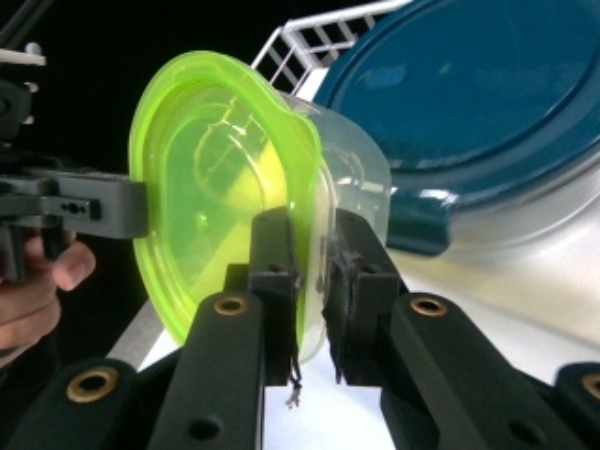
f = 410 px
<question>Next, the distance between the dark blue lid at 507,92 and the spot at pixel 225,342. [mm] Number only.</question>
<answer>166</answer>
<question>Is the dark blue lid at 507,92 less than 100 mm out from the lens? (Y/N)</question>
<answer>N.</answer>
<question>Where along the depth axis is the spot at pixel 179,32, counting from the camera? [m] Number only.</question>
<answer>1.103</answer>
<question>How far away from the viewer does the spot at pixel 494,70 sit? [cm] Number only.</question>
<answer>18.4</answer>
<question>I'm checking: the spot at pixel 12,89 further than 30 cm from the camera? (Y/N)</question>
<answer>N.</answer>
